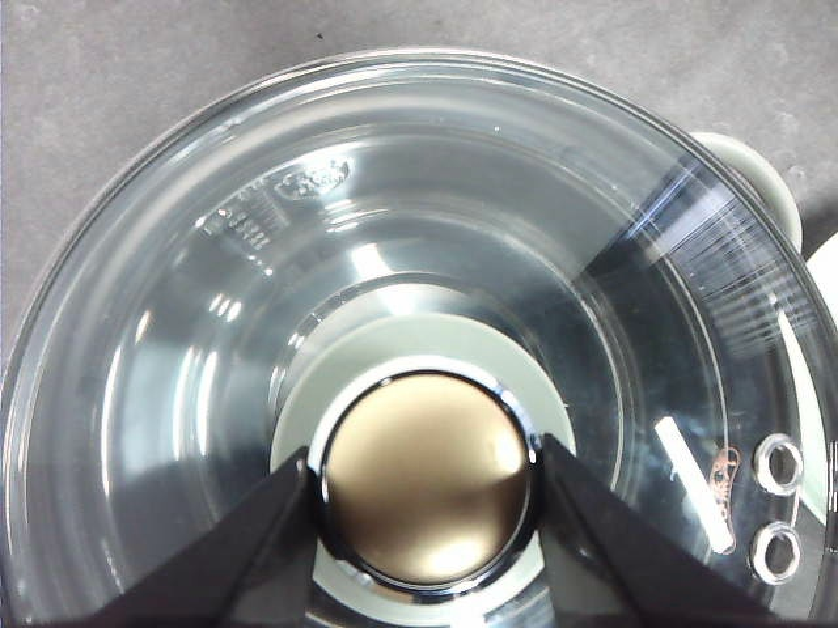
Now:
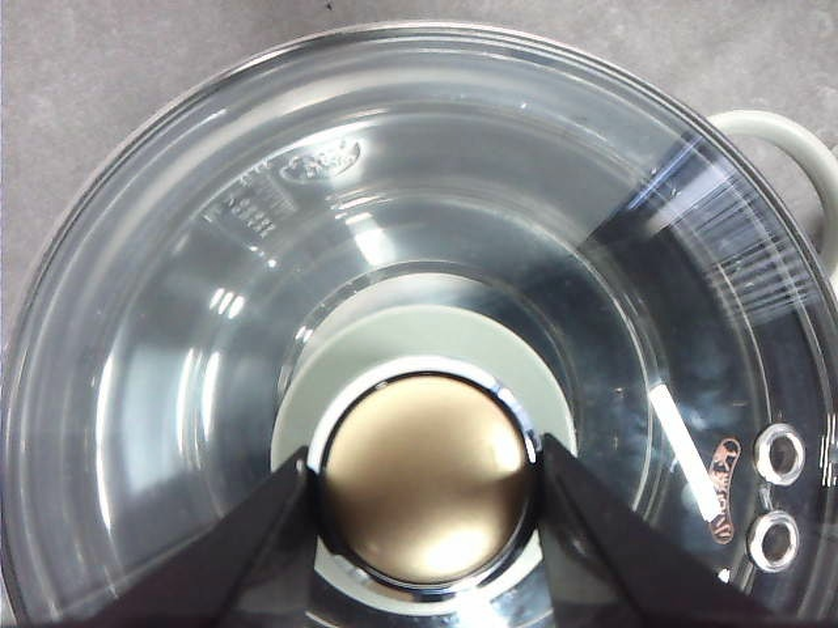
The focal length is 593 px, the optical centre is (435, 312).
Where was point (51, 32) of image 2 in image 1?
[56, 58]
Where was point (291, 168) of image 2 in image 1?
[285, 184]
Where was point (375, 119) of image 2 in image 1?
[366, 140]
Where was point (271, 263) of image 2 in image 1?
[268, 272]
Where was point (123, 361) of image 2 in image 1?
[126, 362]
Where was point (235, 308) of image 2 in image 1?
[232, 312]
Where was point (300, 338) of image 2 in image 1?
[292, 344]
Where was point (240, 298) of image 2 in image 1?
[237, 304]
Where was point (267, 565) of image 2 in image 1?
on the gripper
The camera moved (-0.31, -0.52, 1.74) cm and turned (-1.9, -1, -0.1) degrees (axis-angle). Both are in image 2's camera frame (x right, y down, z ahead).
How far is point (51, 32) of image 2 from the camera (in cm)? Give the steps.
In image 1: (56, 58)
Lens distortion: small
Without the rotation = (56, 58) rotated by (1.9, 1, 0.1) degrees = (65, 37)
Parallax in x = 65 − 51 = 14 px
Pixels from centre = 65 − 435 = -370 px
Depth = (focal length × move right − pixels from centre × move ahead) ÷ parallax = (593 × (-0.31) − (-370) × 1.74) ÷ 14 = (-183.83 − (-643.8)) ÷ 14 = 459.97 ÷ 14 = 32.9 cm
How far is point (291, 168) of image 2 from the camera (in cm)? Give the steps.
In image 1: (285, 184)
Lens distortion: small
Without the rotation = (285, 184) rotated by (1.9, 1, 0.1) degrees = (295, 164)
Parallax in x = 295 − 291 = 4 px, too small to triangulate
Depth ≈ 20.3 cm
